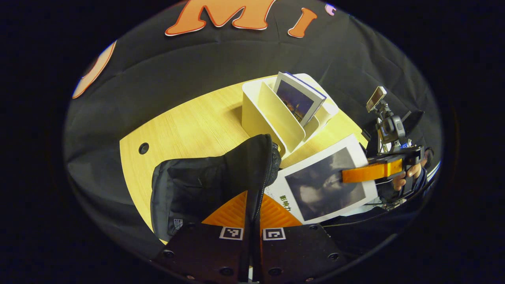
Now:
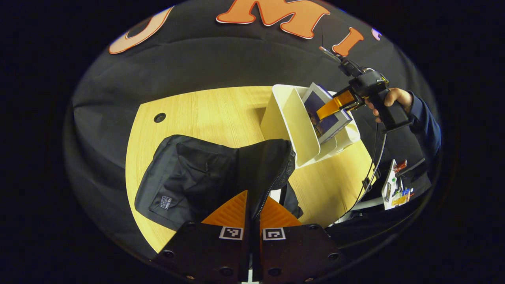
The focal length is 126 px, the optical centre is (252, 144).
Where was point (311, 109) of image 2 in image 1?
[285, 97]
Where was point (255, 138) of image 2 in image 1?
[241, 138]
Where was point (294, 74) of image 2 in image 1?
[256, 66]
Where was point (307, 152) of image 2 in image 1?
[294, 137]
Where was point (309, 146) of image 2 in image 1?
[294, 131]
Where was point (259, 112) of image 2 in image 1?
[236, 113]
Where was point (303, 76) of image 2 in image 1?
[267, 66]
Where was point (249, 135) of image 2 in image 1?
[234, 138]
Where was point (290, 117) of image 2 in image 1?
[267, 110]
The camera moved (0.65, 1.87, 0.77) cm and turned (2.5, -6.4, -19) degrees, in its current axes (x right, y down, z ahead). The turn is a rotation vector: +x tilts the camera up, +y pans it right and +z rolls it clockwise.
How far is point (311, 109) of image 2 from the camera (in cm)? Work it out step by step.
In image 1: (285, 97)
Lens distortion: too large to triangulate
Depth by eye ≈ 33.3 cm
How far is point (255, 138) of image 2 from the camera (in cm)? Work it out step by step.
In image 1: (241, 138)
Lens distortion: small
With the camera's turn undone = (241, 138) rotated by (-2.5, 6.4, 19) degrees = (256, 142)
Parallax in y = 142 - 138 = 4 px, too small to triangulate
Depth by eye ≈ 43.3 cm
